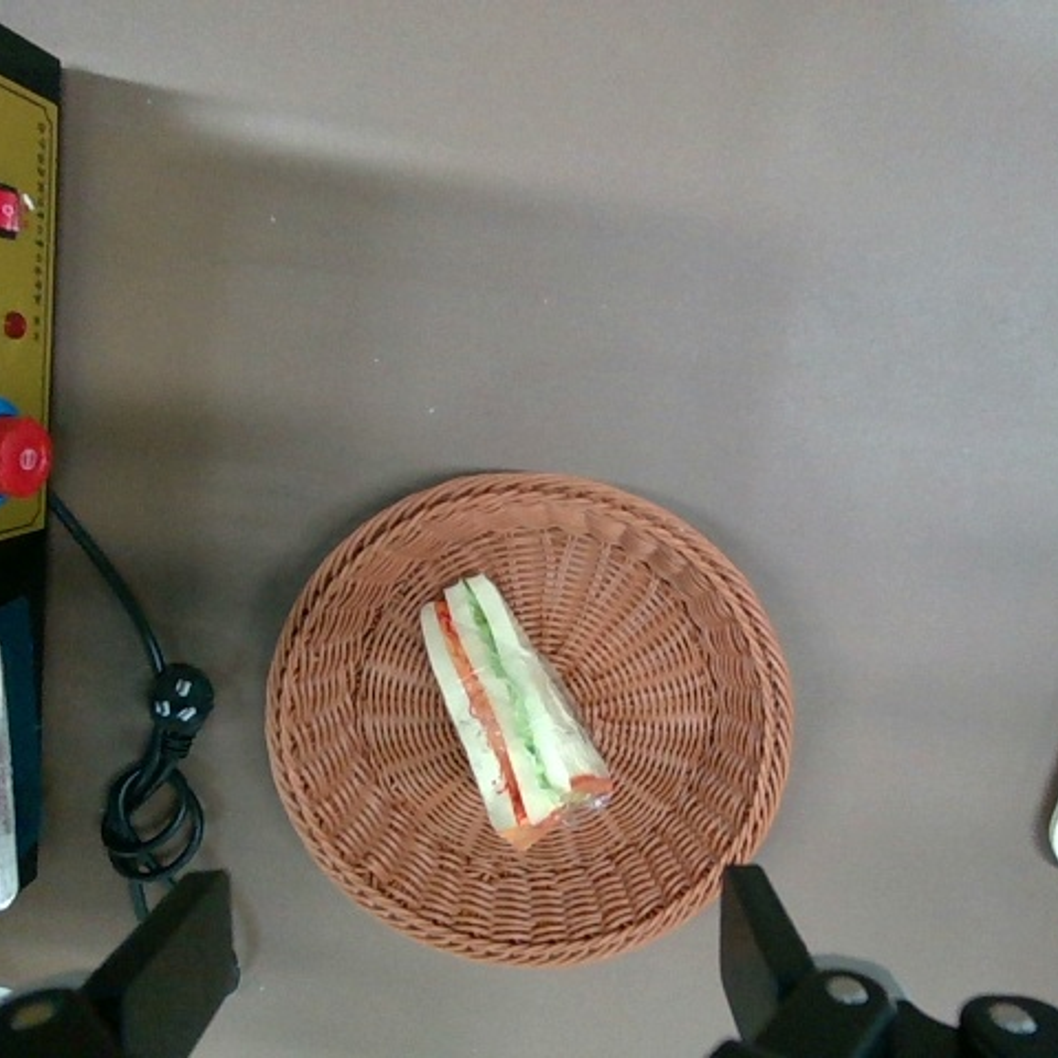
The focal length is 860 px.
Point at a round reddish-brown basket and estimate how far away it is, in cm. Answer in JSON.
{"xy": [660, 640], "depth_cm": 50.8}
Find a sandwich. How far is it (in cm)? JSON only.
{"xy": [512, 710], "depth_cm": 43.4}
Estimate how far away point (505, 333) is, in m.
0.492
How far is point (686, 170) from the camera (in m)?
0.476
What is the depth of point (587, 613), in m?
0.504
